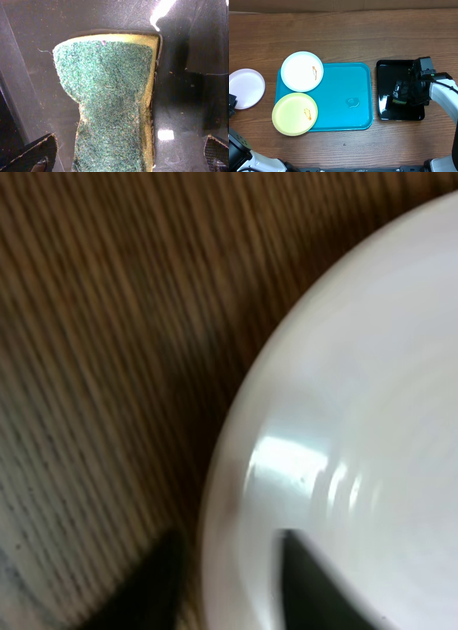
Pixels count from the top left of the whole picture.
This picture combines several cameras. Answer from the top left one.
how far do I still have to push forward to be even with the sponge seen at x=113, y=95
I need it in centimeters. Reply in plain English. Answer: 1.0 cm forward.
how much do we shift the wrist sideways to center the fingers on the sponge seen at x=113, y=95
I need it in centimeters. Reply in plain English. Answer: It comes to 1.0 cm to the left.
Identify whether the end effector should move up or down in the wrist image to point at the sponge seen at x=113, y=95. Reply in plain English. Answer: Move the hand up.
